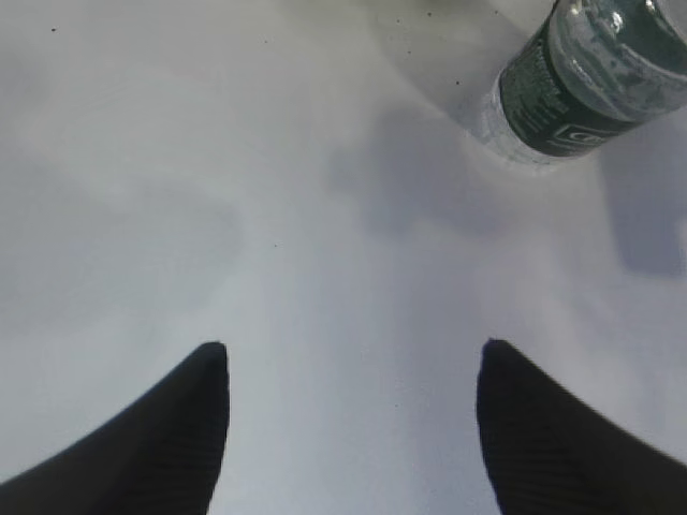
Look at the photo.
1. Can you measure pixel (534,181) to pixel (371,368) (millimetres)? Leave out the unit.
124
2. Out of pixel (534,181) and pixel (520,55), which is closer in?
pixel (520,55)
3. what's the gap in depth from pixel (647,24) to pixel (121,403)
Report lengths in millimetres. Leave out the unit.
94
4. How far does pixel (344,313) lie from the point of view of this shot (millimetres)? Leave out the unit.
257
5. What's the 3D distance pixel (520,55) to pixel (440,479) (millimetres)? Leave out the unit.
195
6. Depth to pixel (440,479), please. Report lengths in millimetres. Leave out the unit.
252
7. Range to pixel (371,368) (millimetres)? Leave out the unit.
255
